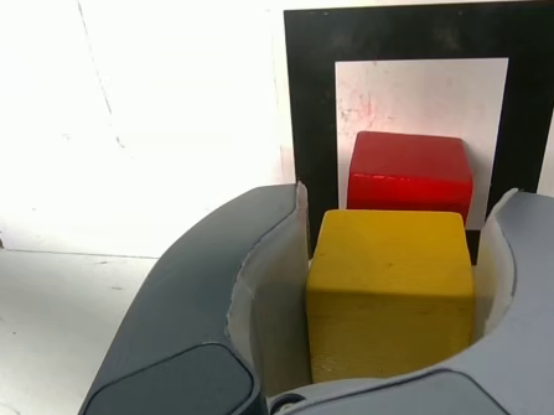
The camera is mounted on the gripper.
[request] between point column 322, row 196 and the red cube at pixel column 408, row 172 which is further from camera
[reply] point column 322, row 196
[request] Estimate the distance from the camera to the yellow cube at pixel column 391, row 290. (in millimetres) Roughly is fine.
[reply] 113 mm
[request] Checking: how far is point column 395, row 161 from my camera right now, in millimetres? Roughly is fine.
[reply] 163 mm
